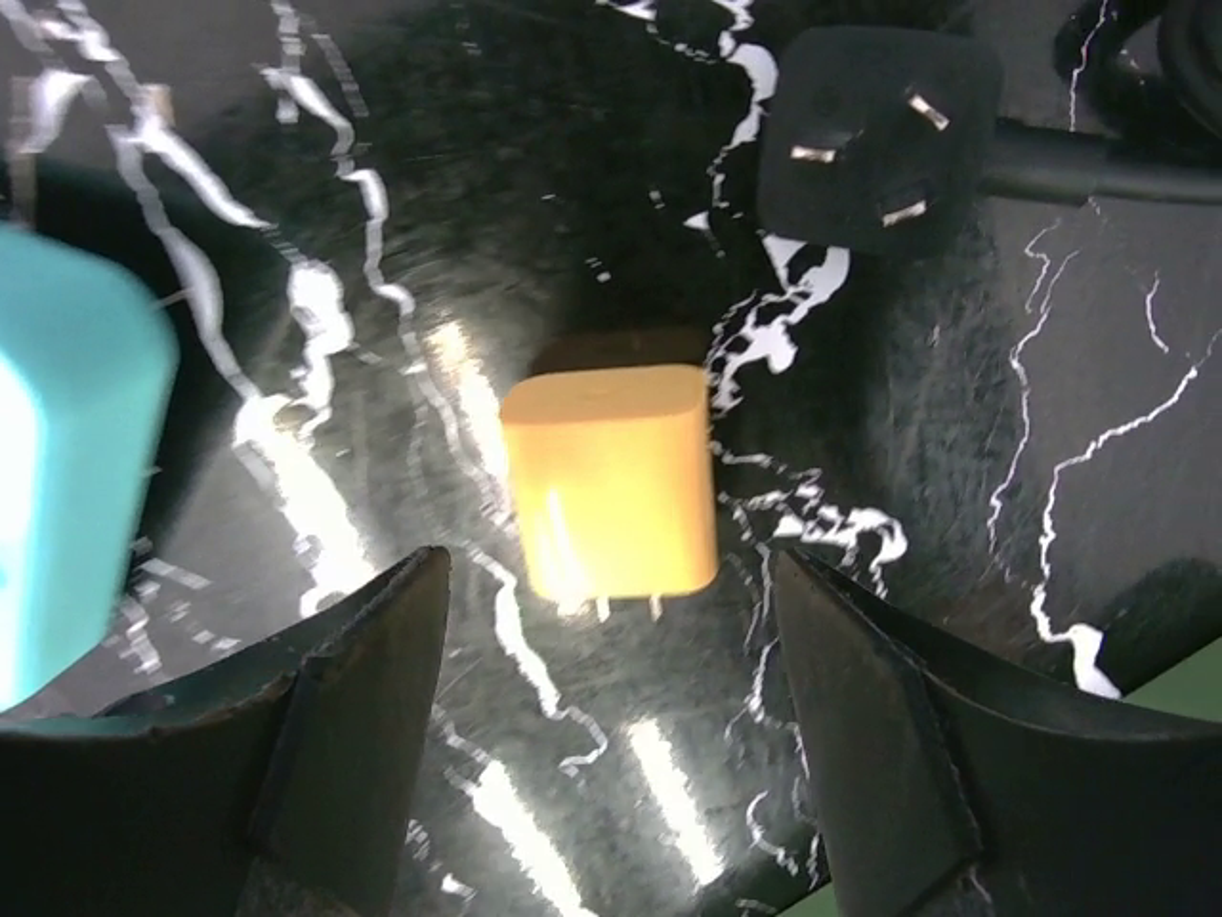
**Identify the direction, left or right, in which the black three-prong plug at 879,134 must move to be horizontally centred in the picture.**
left

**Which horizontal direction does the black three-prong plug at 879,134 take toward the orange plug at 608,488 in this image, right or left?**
left

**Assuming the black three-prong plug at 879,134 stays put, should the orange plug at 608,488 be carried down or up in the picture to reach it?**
up

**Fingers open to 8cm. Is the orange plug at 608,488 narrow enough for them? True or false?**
True

